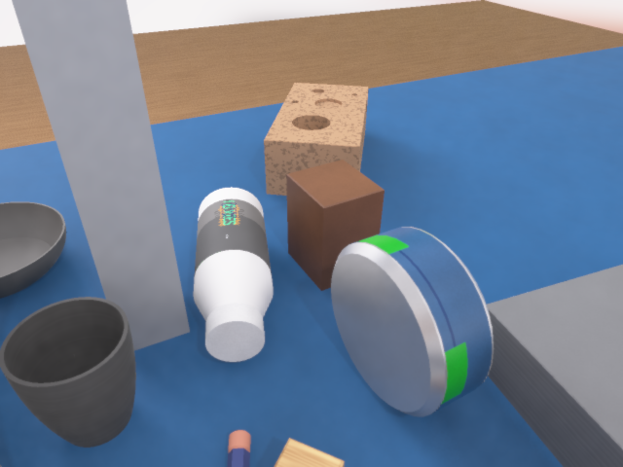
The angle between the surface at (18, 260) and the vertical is 90°.
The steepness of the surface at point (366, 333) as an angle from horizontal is 90°.
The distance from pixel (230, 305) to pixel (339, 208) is 8.4 cm.
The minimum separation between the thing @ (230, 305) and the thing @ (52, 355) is 3.4 cm.
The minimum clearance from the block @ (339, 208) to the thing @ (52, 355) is 11.8 cm.
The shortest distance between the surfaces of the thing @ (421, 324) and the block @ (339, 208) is 3.3 cm.
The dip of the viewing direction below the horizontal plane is 35°.
